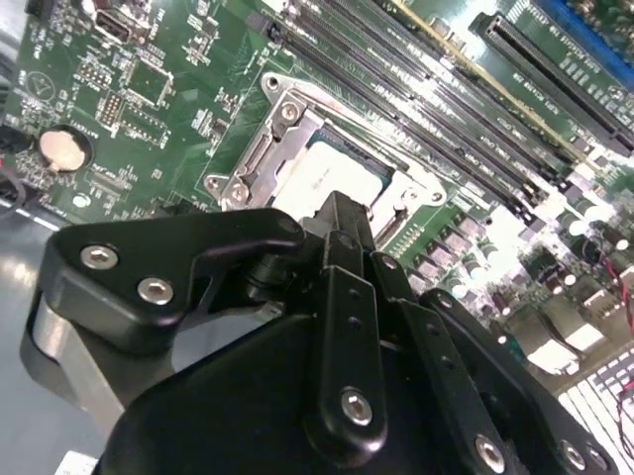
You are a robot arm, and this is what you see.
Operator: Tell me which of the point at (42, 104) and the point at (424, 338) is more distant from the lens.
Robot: the point at (42, 104)
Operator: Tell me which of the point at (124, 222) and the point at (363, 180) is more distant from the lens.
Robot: the point at (363, 180)
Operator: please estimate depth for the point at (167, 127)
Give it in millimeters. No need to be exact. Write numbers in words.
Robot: one hundred eighty-two millimetres
